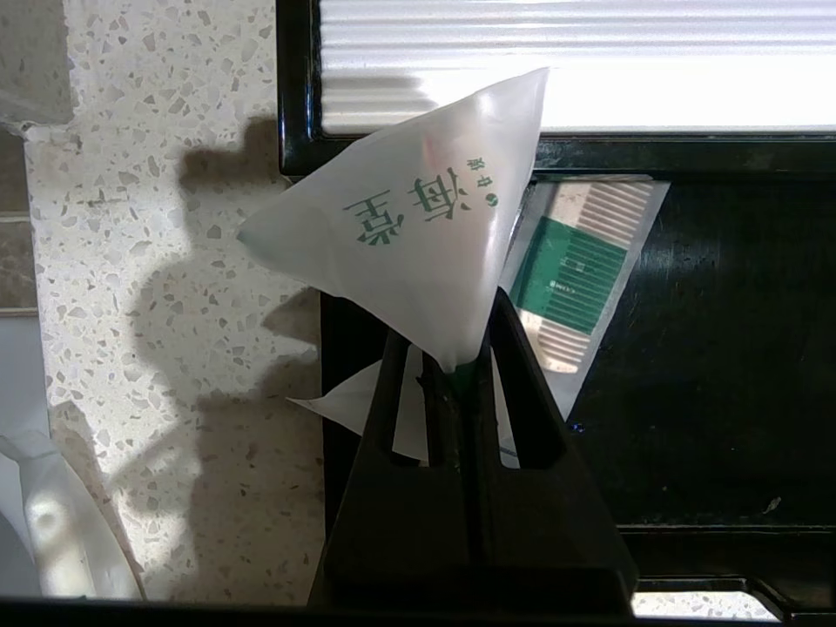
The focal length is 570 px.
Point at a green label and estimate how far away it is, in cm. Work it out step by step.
Position in the image: (572, 264)
Edge pixels: (550, 319), (585, 233)
Apparent span = sqrt((585 - 550)^2 + (319 - 233)^2) = 93 px
Physical span ≈ 2.8 cm
Depth = focal length * physical span / apparent span = 570 * 2.8 / 93 = 17.2 cm
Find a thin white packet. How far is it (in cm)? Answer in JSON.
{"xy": [387, 229], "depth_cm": 9.9}
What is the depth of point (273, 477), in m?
0.199
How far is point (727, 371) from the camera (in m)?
0.182
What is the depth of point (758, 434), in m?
0.184
